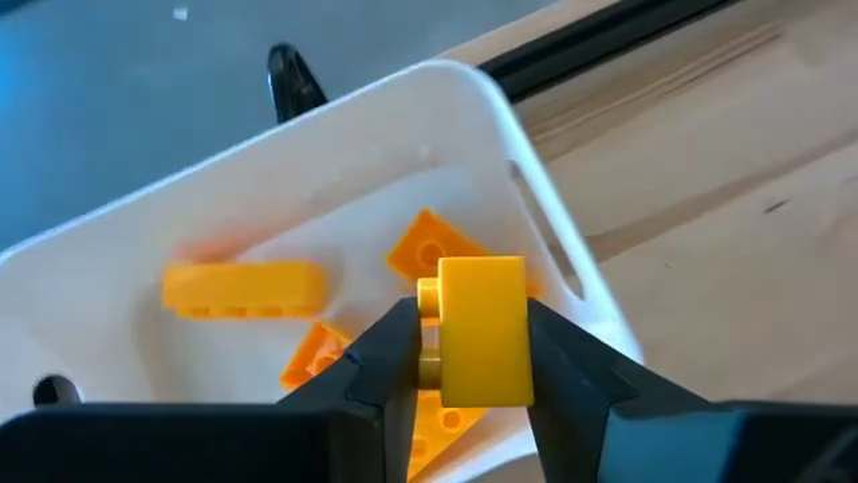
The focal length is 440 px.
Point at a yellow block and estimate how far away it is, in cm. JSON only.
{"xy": [479, 329], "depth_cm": 9.0}
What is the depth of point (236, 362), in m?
0.214
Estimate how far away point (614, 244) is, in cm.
21.6
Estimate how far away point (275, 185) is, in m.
0.185
